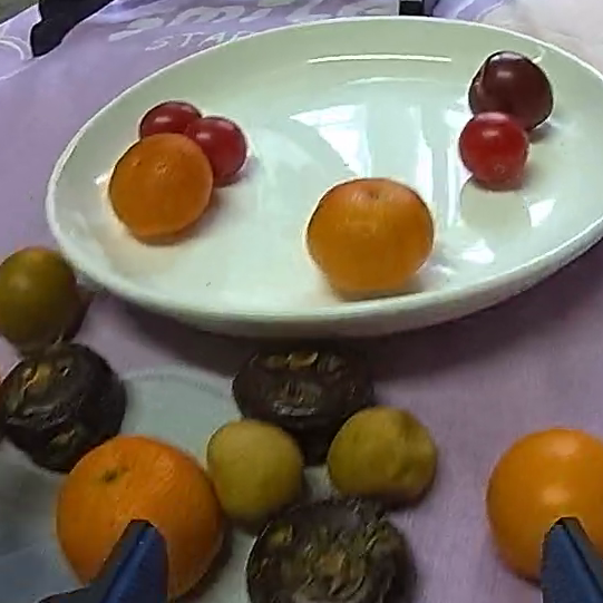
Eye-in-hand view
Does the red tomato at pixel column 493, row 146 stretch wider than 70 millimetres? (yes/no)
no
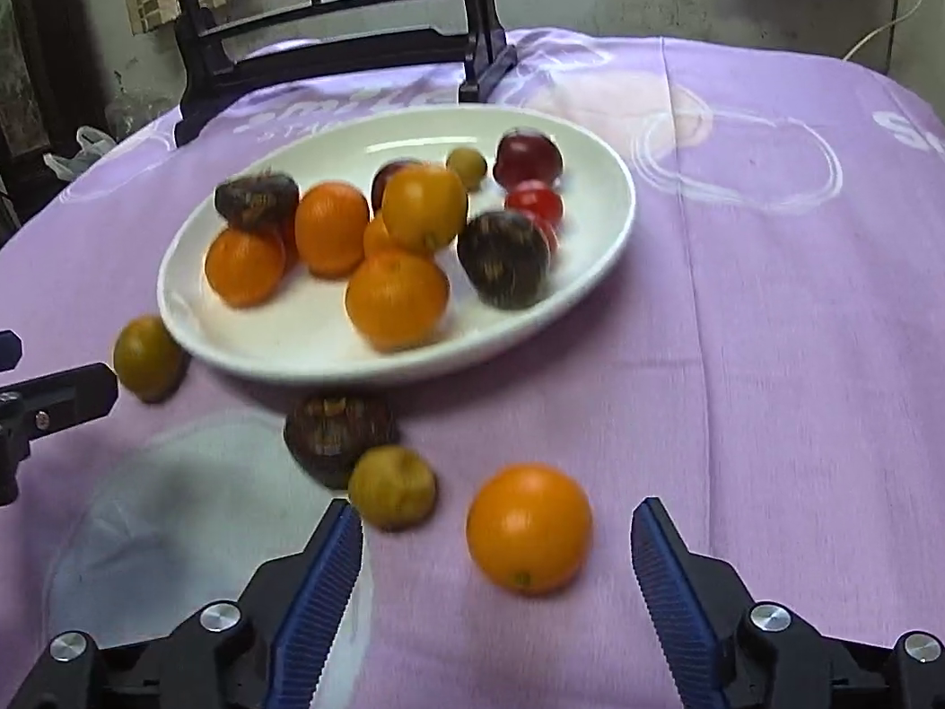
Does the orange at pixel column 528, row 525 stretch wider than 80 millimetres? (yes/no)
no
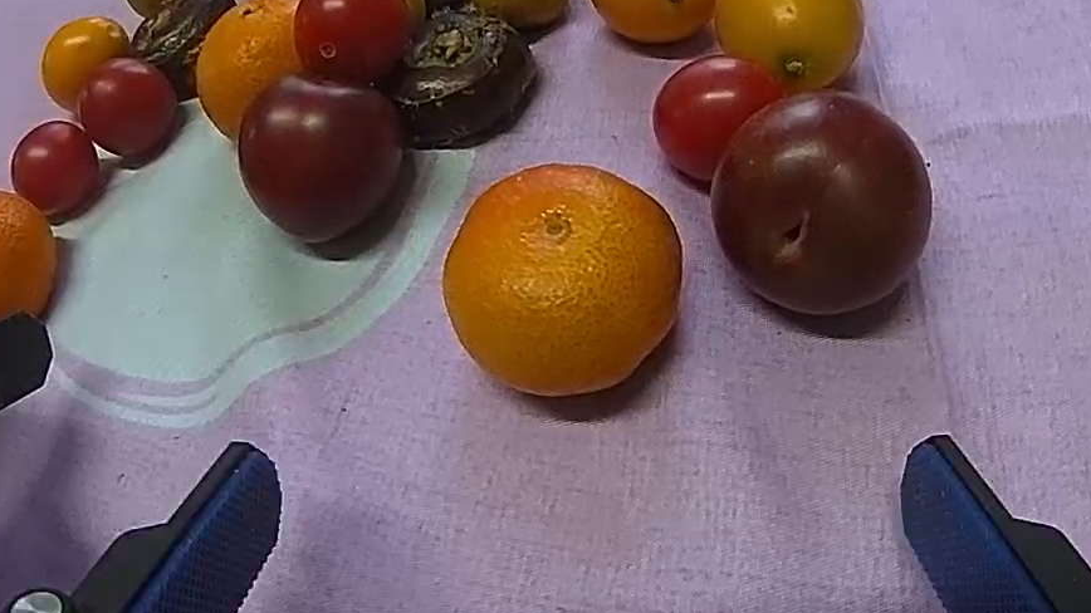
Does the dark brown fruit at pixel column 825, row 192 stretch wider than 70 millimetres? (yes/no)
no
